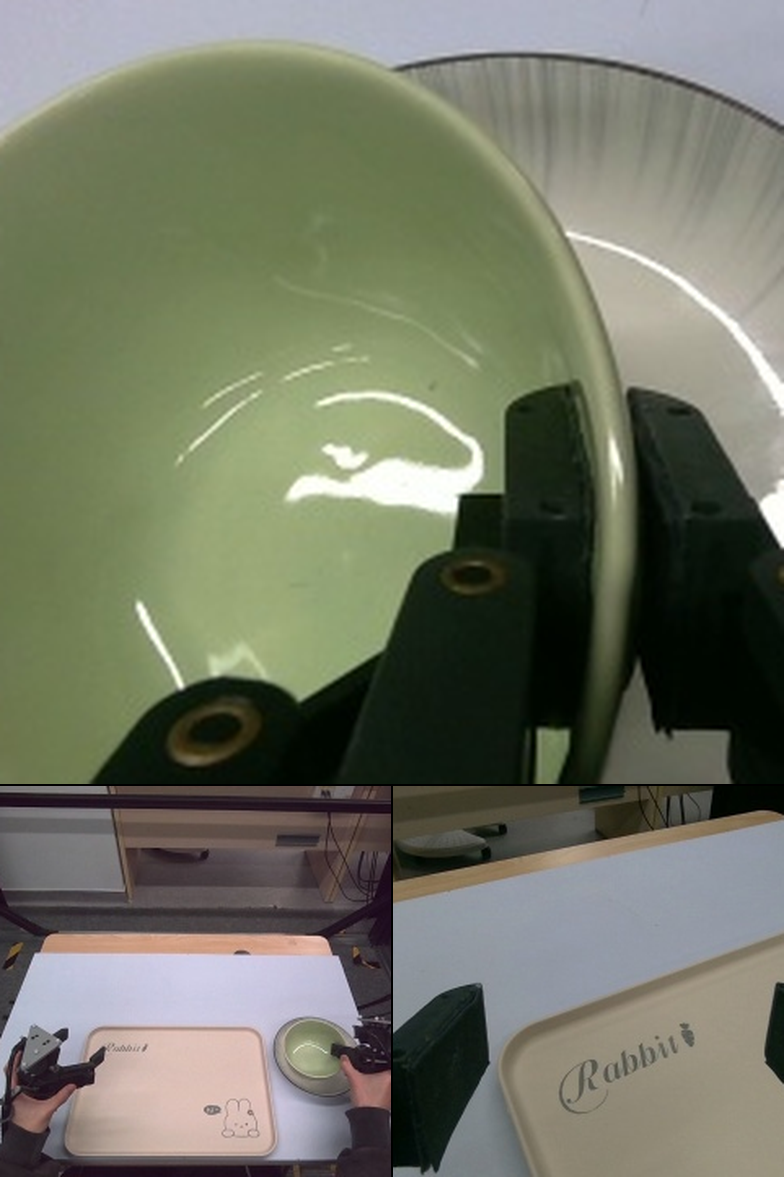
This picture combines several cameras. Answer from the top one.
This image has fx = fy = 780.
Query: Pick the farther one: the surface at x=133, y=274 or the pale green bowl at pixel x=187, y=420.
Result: pale green bowl at pixel x=187, y=420
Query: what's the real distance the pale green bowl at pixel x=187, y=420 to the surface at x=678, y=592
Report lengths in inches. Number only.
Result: 3.7
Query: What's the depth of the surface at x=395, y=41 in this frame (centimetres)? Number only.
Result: 19.6
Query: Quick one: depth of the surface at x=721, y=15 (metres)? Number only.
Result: 0.164
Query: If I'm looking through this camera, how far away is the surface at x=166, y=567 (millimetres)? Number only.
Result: 143
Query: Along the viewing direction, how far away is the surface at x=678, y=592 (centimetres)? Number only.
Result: 6.8
